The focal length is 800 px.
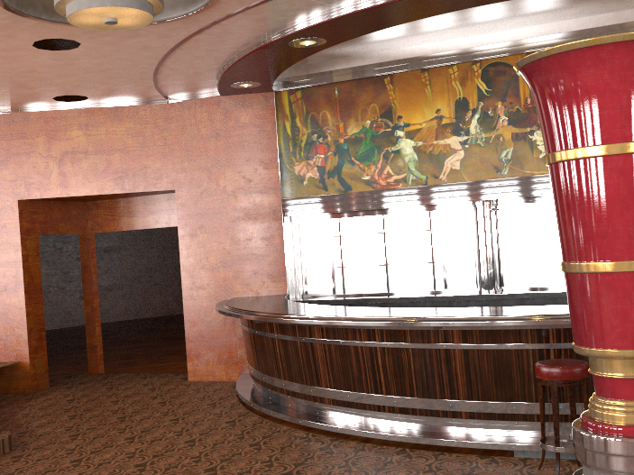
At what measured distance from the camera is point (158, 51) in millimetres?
7717

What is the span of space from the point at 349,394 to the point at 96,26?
11.9 feet

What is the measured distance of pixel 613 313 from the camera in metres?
1.60

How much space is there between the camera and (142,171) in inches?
399

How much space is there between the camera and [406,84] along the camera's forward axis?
9272mm

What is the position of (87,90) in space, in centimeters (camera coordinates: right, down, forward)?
(-267, -171, 926)

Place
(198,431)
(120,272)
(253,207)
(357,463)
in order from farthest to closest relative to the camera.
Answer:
(120,272) > (253,207) > (198,431) > (357,463)

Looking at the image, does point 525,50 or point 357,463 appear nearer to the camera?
point 357,463

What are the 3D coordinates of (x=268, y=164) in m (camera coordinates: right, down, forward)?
(-0.60, -0.90, 9.85)

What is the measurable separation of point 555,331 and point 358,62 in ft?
15.3

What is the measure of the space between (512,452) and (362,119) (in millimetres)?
4602

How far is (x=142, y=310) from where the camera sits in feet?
68.6

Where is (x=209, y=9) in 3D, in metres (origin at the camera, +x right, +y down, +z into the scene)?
(-0.87, -1.84, 6.48)

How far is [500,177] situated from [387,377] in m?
3.30

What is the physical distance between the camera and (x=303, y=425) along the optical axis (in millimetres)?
7483

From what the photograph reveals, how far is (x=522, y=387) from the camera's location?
235 inches

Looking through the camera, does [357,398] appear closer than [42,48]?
Yes

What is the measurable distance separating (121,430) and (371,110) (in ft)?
15.0

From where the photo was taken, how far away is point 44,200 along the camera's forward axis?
10435mm

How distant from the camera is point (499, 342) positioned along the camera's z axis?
6.00 meters

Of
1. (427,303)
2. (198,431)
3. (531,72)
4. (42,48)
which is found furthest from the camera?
(427,303)

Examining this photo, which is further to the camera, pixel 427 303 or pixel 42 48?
pixel 427 303

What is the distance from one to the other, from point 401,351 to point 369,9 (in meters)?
2.80
